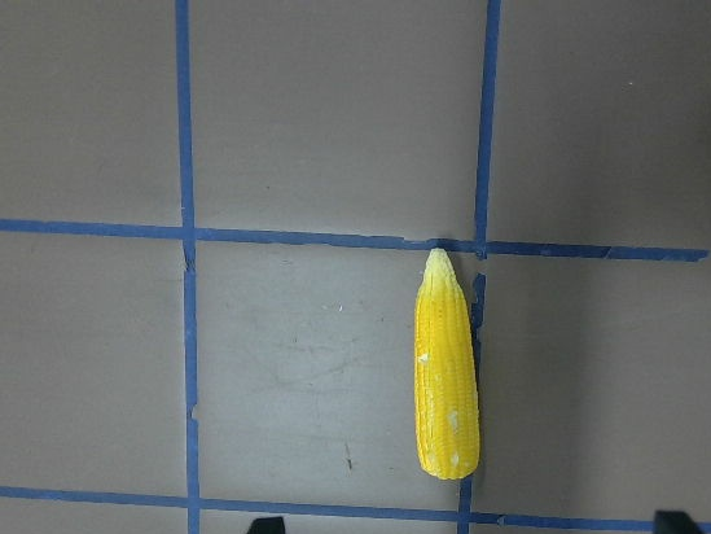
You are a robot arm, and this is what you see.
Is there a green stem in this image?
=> No
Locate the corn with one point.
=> (448, 376)
